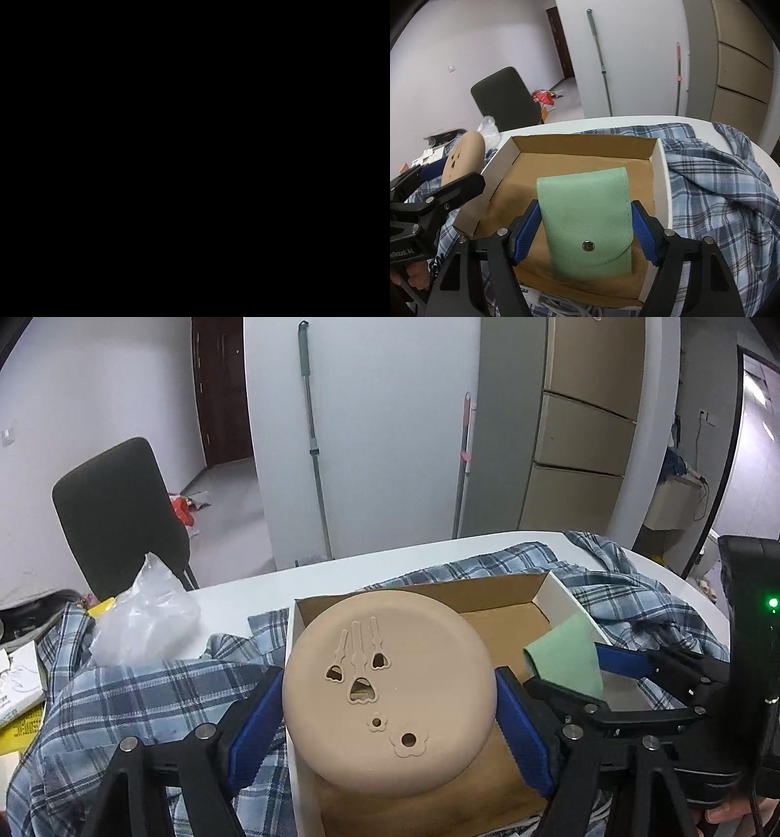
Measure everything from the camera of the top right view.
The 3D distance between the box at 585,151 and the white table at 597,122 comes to 0.110 m.
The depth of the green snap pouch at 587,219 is 0.104 m.
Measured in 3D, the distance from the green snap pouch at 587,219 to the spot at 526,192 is 0.128 m.
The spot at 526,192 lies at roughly 0.200 m from the camera.
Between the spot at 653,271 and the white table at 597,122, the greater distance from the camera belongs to the white table at 597,122.
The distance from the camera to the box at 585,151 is 0.221 m.
